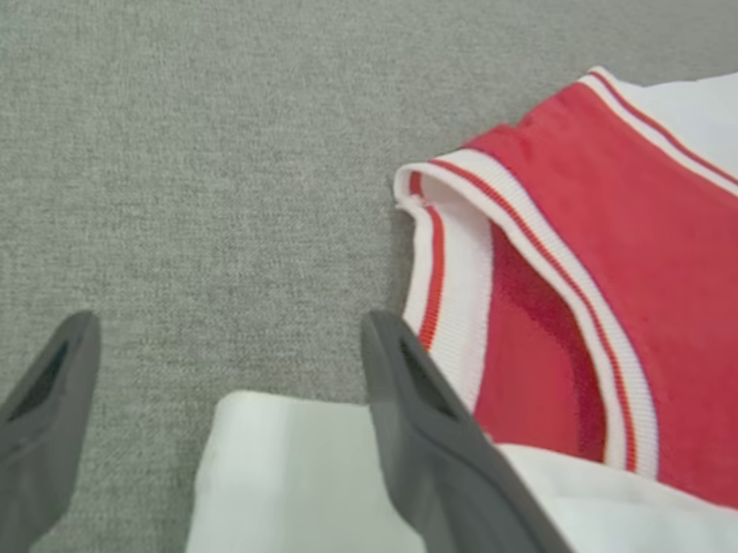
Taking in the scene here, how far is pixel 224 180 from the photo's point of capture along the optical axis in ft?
0.519

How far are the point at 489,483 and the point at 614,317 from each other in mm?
93

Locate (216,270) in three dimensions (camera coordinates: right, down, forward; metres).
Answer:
(-0.033, -0.001, 0.142)

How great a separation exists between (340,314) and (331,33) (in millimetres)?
109

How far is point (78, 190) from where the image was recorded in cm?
14.2

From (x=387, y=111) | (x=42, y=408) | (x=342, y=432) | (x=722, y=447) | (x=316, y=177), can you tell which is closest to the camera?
(x=42, y=408)

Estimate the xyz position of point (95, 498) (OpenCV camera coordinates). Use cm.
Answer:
(-4.7, 3.9, 10.9)

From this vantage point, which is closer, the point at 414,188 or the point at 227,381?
the point at 227,381

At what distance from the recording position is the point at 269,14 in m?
0.209

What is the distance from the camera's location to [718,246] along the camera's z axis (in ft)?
0.615

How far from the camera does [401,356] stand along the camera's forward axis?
0.309 feet

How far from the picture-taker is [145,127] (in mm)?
160

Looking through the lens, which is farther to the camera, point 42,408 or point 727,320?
point 727,320

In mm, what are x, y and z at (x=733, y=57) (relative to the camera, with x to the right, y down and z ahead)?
(144, -89, 297)

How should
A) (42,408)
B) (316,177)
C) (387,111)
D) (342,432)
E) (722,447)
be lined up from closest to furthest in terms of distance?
(42,408) < (342,432) < (722,447) < (316,177) < (387,111)

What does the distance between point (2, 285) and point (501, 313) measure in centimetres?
10.8

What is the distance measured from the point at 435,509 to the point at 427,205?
101 mm

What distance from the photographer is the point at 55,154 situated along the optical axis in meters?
0.146

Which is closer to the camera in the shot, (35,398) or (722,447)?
(35,398)

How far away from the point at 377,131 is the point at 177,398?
98 millimetres

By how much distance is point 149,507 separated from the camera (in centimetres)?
11.1

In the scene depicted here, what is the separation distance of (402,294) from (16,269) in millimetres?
85

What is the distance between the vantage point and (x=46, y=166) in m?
0.143
